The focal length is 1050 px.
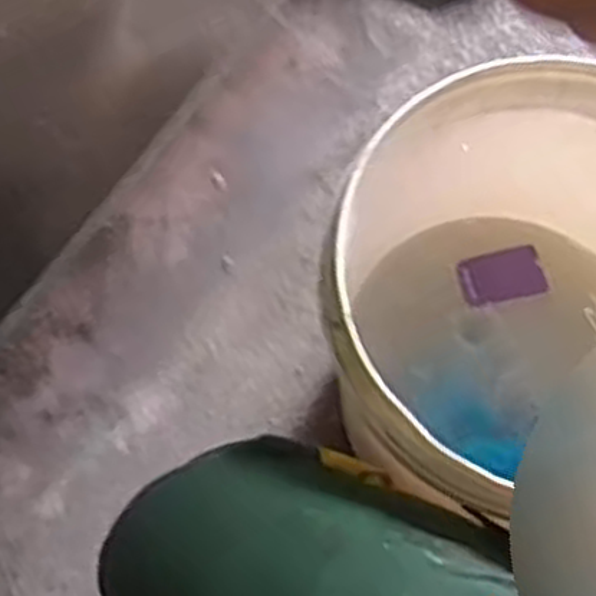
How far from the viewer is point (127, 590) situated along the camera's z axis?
67.6 cm

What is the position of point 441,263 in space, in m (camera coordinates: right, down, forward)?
(0.126, -0.031, 0.923)

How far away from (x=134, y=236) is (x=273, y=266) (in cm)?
14.5

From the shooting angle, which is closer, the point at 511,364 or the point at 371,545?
the point at 371,545

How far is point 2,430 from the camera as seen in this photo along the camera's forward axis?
3.365 feet

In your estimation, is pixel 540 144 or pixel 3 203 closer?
pixel 3 203

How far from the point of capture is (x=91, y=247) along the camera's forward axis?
3.499 feet

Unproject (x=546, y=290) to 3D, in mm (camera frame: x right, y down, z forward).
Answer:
(220, -7, 930)

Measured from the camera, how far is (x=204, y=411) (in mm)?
1016

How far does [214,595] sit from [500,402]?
35.2cm

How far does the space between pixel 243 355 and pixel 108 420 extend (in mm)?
144

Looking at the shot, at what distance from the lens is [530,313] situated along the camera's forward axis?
92.5 cm

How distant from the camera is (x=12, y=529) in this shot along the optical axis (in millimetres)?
993

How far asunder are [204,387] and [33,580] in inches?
9.18

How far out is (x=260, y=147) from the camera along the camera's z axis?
43.74 inches

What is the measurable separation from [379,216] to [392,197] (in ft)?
0.059

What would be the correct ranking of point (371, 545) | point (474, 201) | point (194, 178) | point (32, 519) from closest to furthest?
point (371, 545) < point (474, 201) < point (32, 519) < point (194, 178)

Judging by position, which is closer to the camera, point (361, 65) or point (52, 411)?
point (52, 411)

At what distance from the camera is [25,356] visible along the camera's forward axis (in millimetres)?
1050

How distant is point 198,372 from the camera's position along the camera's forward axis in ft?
3.374

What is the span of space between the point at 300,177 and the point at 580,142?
378 mm

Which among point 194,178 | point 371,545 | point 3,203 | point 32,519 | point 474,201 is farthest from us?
point 194,178

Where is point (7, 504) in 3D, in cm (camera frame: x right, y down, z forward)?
(-27.2, 19.3, 100.0)
